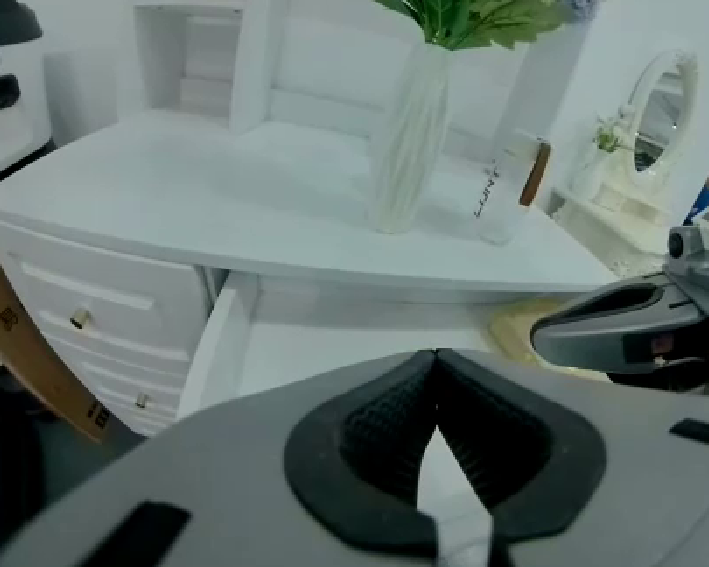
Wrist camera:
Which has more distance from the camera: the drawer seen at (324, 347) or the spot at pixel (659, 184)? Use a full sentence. Of the spot at pixel (659, 184) and the drawer seen at (324, 347), the more remote from the camera is the spot at pixel (659, 184).
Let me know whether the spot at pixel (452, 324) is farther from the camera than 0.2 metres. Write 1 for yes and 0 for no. 1
